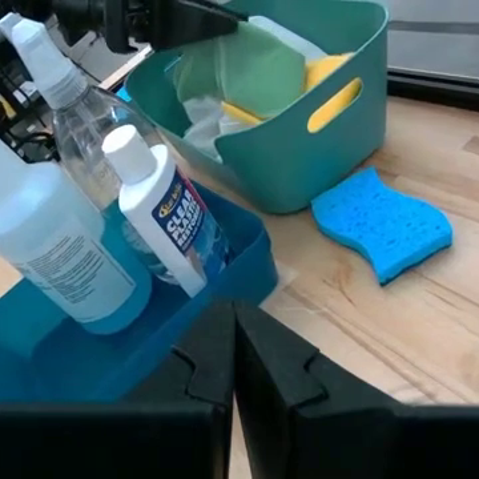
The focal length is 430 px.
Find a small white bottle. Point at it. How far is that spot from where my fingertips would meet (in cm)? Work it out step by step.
Where the fingertips would meet: pixel (234, 316), depth ≈ 10.9 cm
Small white bottle: pixel (162, 208), depth ≈ 29.0 cm
Ahead = object depth − fingertip depth = 29.0 − 10.9 = 18.1 cm
Right of the fingertips ≈ -3.0 cm
Down from the fingertips ≈ -4.1 cm
Total distance = √(ahead² + right² + down²) = √(18.1² + (-3.0)² + (-4.1)²) = 18.8 cm
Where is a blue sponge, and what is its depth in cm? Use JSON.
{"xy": [385, 224], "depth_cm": 34.5}
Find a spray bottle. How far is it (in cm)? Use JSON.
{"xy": [39, 220], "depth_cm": 32.9}
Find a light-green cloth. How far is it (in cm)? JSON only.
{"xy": [240, 67], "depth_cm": 41.2}
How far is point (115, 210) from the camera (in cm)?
36.5
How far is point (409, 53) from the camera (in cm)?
192.2
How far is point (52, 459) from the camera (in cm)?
3.5
